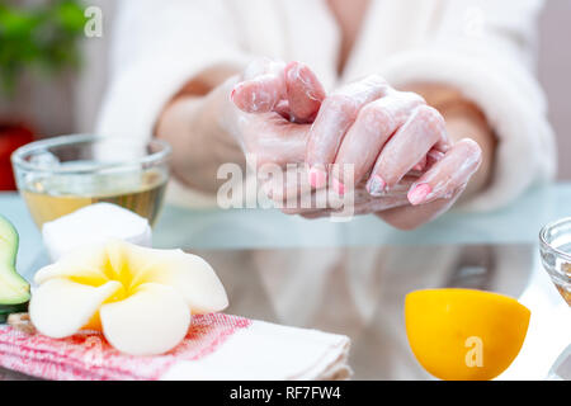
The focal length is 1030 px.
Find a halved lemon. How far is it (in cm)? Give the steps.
Position in the image: (465, 331)
Edge pixels: (406, 326), (524, 338)
Apparent size = √((524 - 406)² + (338 - 326)²) = 119 px
Real size ≈ 6.1 cm
Depth = focal length × real size / apparent size = 1030 × 6.1 / 119 = 52.8 cm
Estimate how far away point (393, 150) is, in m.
0.553
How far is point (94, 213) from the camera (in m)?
0.627
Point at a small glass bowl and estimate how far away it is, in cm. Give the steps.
Position in the image: (91, 174)
Edge pixels: (15, 176), (168, 171)
Apparent size = √((168 - 15)² + (176 - 171)²) = 153 px
Real size ≈ 10.5 cm
Depth = focal length × real size / apparent size = 1030 × 10.5 / 153 = 70.7 cm
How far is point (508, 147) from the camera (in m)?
0.892
